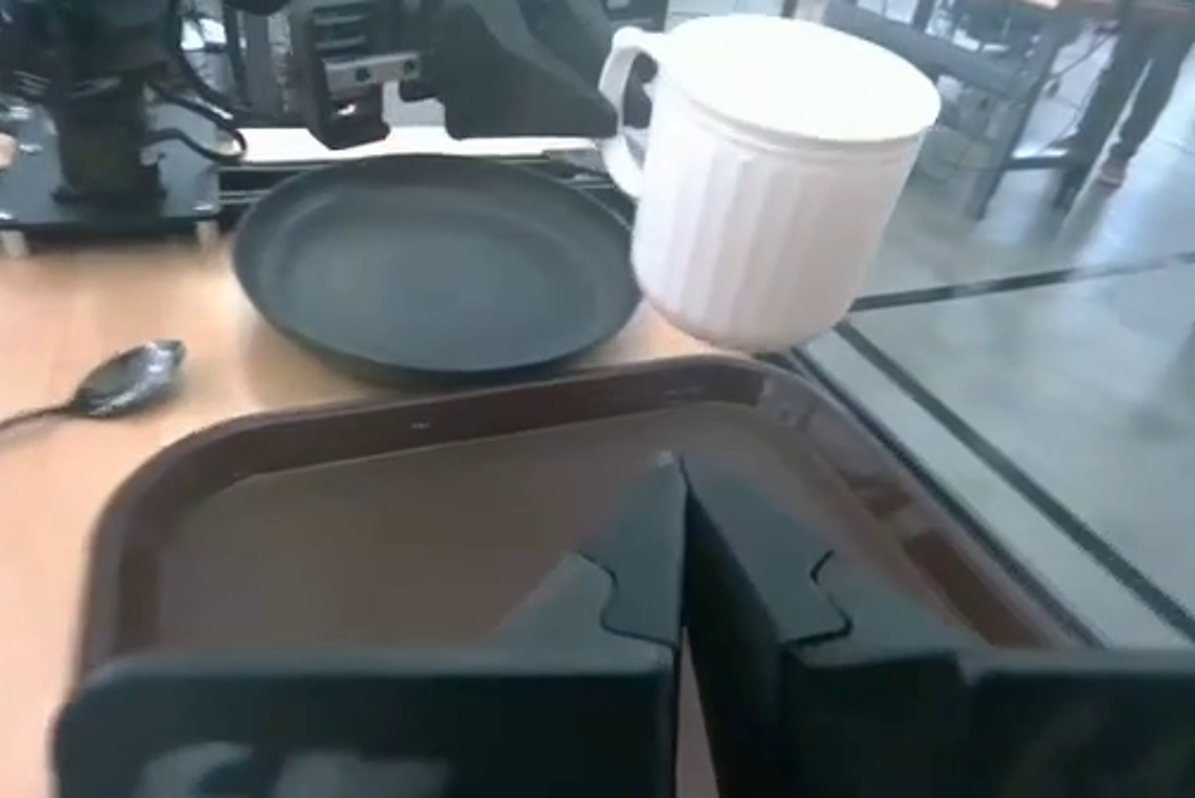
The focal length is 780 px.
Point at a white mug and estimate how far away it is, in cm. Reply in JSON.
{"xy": [791, 108], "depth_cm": 22.4}
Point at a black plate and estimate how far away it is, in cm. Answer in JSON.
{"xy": [432, 263], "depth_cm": 52.6}
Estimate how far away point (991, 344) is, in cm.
249.6
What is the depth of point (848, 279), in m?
0.252
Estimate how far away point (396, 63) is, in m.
0.310
